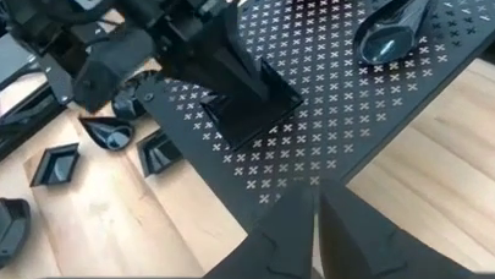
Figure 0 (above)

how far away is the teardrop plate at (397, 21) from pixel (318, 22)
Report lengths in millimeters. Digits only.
73
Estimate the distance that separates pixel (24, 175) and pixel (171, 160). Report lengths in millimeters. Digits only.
256
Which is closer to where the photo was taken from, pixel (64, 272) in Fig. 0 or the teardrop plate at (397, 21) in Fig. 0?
teardrop plate at (397, 21) in Fig. 0
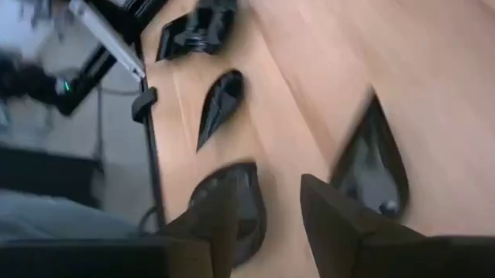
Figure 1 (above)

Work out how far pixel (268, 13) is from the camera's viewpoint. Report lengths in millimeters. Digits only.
283
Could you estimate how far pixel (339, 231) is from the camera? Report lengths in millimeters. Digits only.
71
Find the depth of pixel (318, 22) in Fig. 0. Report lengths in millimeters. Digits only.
344
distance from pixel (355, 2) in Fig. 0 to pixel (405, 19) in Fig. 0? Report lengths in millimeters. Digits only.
64
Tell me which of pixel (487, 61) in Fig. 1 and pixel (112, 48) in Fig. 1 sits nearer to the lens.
pixel (487, 61) in Fig. 1
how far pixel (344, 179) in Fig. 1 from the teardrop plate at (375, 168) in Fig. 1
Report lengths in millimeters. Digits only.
21
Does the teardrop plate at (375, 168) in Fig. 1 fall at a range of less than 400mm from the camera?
yep
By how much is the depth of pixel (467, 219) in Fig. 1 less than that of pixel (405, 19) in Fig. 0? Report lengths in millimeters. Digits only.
147
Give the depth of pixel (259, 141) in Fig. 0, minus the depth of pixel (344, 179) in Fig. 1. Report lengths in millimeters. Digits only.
122
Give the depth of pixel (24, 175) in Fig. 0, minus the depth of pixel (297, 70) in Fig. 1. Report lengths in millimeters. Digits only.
366
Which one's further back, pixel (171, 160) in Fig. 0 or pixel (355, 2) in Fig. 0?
pixel (171, 160) in Fig. 0
